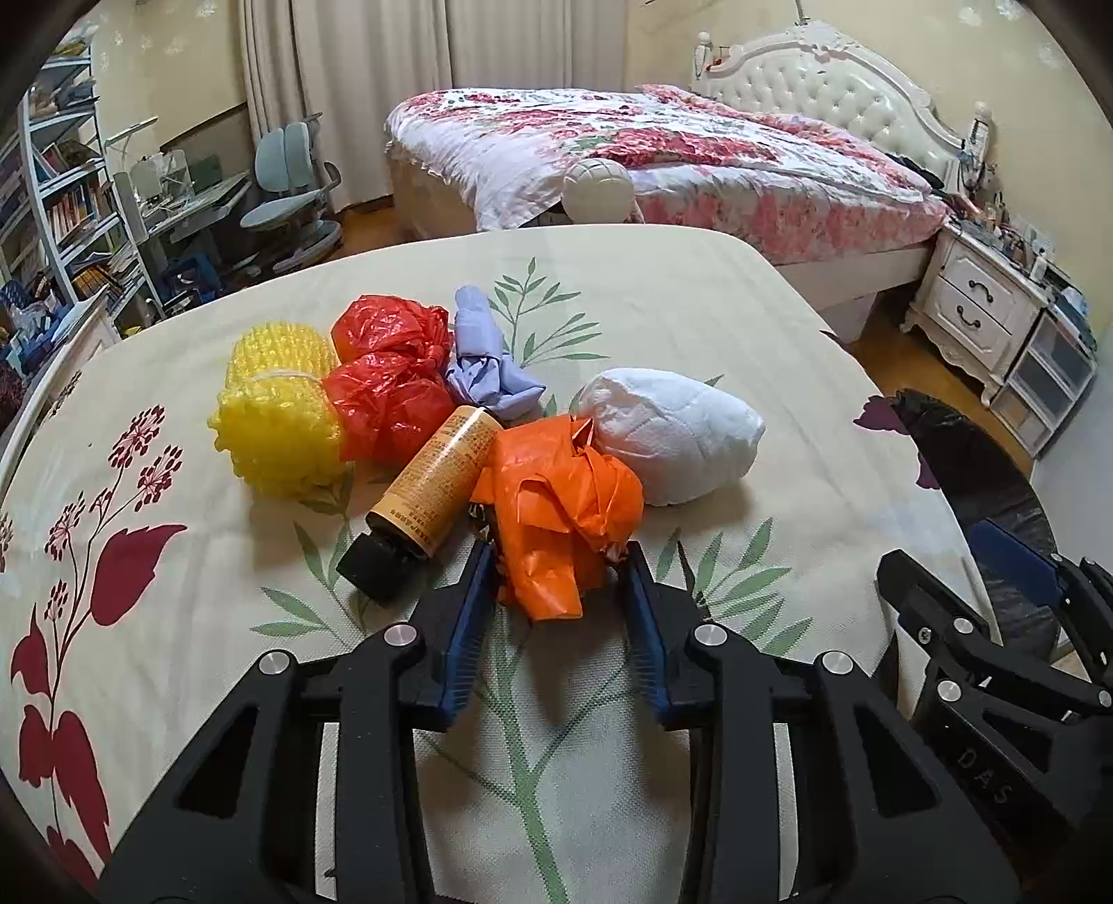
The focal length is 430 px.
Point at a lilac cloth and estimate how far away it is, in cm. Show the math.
Pixel: (485, 377)
Endpoints: (447, 380), (503, 344)
Span in the image = √((503 − 447)² + (380 − 344)²) = 67 px
True span ≈ 2.6 cm
Depth = focal length × true span ÷ span in the image = 430 × 2.6 ÷ 67 = 16.7 cm
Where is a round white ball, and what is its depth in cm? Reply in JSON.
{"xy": [597, 186], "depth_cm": 43.2}
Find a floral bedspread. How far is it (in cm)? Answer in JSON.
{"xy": [794, 186], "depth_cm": 61.4}
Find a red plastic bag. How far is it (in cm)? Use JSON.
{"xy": [388, 393], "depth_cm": 13.4}
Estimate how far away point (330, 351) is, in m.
0.145
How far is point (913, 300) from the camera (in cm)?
123.7
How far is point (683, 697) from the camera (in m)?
0.064
